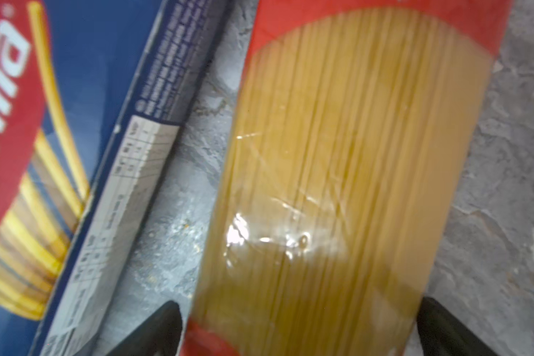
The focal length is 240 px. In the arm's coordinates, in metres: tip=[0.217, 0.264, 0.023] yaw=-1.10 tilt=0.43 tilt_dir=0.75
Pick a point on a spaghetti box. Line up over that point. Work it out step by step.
Spaghetti box: at (90, 40)
Spot straight below the gripper: (293, 313)
Gap right in the image ~ -0.053 m
Gap up in the image ~ 0.087 m
Image right, in the arm's axes = (cos(yaw), sin(yaw)) = (cos(-1.10), sin(-1.10)) = (0.454, -0.891)
Image up, in the arm's axes = (-sin(yaw), cos(yaw)) = (0.891, 0.454)
Move = gap right * image right + gap up * image up = -0.053 * (0.454, -0.891) + 0.087 * (0.891, 0.454) = (0.053, 0.087) m
Target = tip + move = (0.217, 0.264) + (0.053, 0.087) = (0.270, 0.351) m
Length of the move = sqrt(0.053**2 + 0.087**2) = 0.102 m
Lined up already (within 0.02 m)? 0.102 >= 0.02, so no
